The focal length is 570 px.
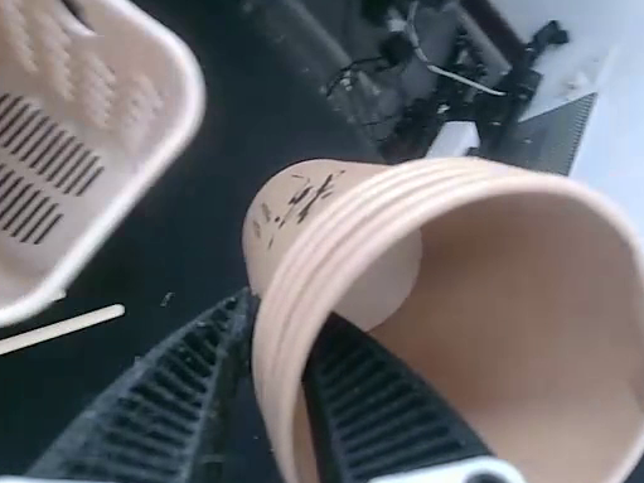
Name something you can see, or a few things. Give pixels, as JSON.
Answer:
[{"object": "basket", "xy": [38, 149]}]

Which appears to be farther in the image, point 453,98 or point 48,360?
point 453,98

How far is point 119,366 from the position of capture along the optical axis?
28.7 centimetres

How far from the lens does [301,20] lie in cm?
140.9

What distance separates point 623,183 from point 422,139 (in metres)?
0.532

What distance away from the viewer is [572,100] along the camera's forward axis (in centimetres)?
130.0

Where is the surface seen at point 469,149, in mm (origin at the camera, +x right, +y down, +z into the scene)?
(355, -222, 1378)

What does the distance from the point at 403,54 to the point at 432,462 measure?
1581 millimetres

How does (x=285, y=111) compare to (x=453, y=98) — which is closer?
(x=285, y=111)

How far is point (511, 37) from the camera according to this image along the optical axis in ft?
5.372

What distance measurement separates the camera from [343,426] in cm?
9.6

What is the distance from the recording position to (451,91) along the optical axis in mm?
1568

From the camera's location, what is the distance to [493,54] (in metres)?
1.660

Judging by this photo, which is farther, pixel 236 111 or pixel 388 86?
pixel 388 86

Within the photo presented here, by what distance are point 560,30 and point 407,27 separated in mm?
402

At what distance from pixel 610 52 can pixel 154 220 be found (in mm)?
1307

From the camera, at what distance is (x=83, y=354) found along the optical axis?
28.1 cm

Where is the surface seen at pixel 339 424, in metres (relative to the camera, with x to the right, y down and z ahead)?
(0.003, 0.031, 0.097)
